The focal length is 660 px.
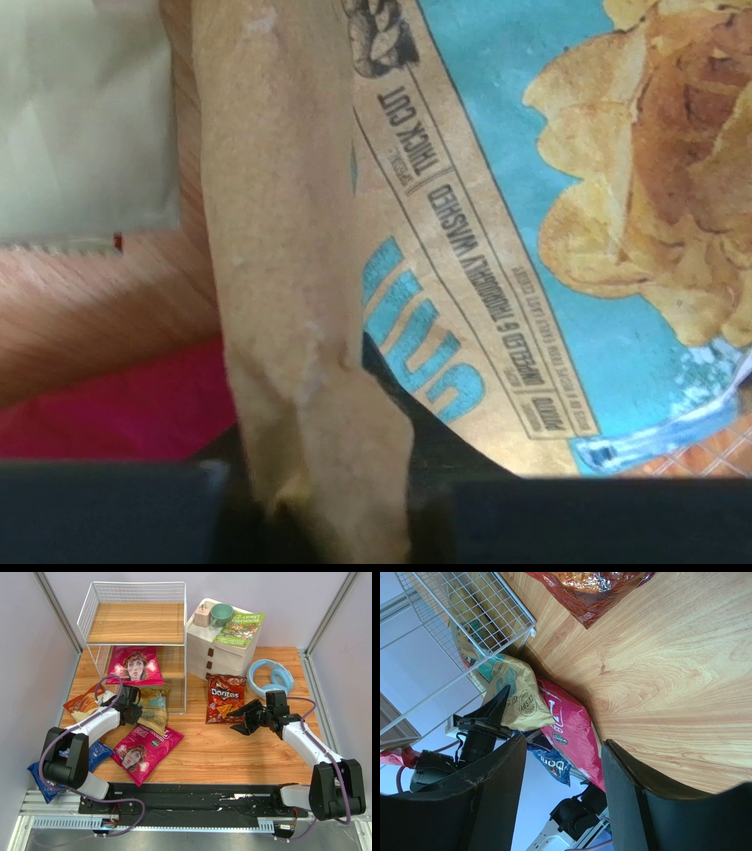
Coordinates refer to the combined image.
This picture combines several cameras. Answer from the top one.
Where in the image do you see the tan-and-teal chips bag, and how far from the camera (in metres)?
[542, 117], 0.180 metres

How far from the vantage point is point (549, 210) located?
0.190 m

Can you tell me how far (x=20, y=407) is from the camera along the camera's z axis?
14.5 centimetres

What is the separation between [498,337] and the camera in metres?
0.200

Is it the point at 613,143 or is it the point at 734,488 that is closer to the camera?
the point at 734,488

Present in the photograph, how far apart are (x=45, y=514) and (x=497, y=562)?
22 mm

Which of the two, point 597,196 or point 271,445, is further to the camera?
point 597,196

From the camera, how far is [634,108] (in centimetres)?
18.7

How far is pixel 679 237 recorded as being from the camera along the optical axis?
0.674ft

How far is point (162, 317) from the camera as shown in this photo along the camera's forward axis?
17.4 cm

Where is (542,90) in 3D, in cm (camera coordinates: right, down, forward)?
(4.4, -5.1, 17.7)

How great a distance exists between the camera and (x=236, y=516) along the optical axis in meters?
0.042

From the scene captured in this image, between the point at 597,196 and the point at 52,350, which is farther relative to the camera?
the point at 597,196

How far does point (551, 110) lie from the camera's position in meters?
0.180

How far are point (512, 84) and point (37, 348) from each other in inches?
5.48

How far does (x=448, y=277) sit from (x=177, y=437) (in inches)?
3.36

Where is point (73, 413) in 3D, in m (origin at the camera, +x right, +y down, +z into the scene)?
(-0.069, 0.030, 0.147)
